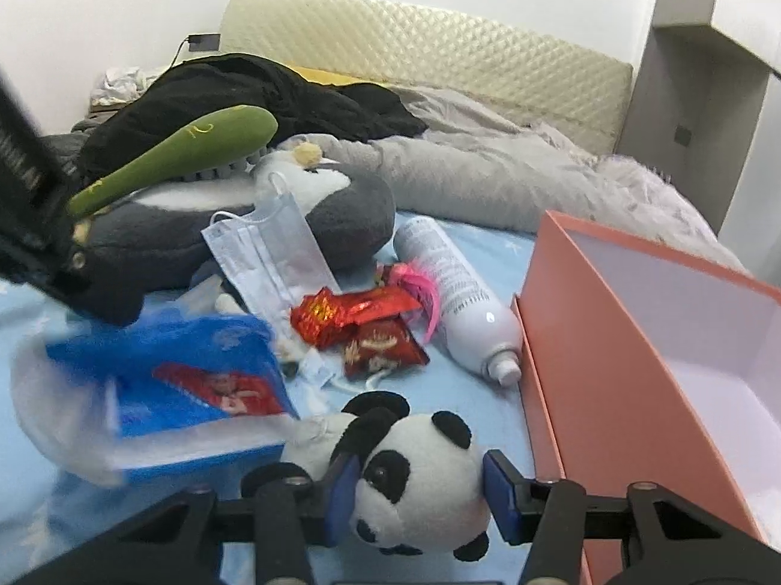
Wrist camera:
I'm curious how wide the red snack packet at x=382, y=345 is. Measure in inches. 2.1 inches
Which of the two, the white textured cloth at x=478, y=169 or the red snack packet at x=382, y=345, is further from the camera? The white textured cloth
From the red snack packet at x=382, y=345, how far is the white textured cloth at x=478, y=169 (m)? 0.401 meters
